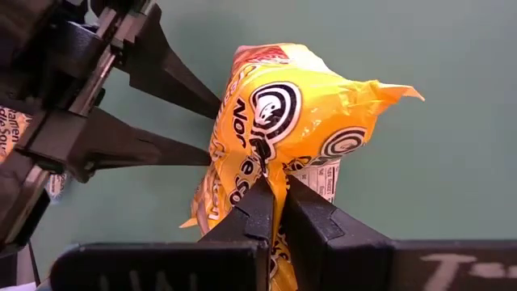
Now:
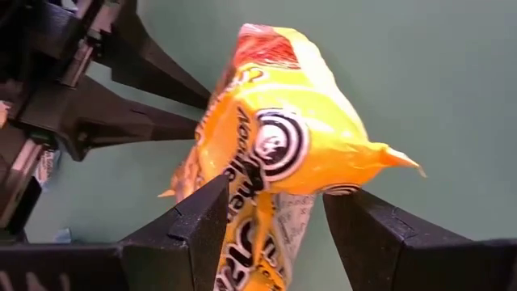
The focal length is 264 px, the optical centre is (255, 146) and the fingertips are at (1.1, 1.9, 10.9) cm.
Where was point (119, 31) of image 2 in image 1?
[141, 42]
